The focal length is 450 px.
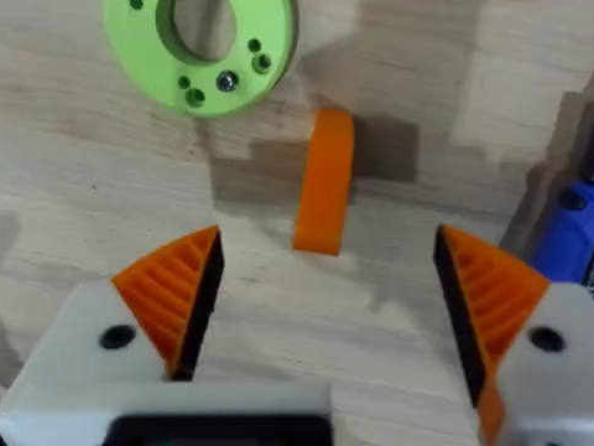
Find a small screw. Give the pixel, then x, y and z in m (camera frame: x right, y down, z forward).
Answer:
(225, 82), at (-0.034, -0.068, 0.219)

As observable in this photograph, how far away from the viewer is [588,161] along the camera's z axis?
22.0 cm

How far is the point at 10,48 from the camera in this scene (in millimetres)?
248

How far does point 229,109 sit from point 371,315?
6.50 inches

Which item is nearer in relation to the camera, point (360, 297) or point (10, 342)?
point (360, 297)

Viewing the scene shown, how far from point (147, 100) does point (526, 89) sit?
0.204 m

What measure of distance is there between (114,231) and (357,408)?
0.218 meters

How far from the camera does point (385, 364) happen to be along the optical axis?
1.062 ft

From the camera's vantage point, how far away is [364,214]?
27.2cm

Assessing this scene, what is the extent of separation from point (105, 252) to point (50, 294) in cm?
5.8

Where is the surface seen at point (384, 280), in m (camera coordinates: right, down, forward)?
(0.057, 0.037, 0.292)

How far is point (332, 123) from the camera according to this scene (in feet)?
0.723

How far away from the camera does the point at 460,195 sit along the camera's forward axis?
0.260m

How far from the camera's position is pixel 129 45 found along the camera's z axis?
0.221 m

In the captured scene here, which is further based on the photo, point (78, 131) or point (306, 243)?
point (78, 131)

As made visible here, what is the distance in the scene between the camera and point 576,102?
9.09 inches

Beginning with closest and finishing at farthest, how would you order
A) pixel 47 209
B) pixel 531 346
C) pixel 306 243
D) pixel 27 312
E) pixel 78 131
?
1. pixel 531 346
2. pixel 306 243
3. pixel 78 131
4. pixel 47 209
5. pixel 27 312

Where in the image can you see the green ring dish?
(202,45)

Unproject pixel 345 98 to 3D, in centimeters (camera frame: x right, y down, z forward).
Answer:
(2.6, -6.7, 24.2)
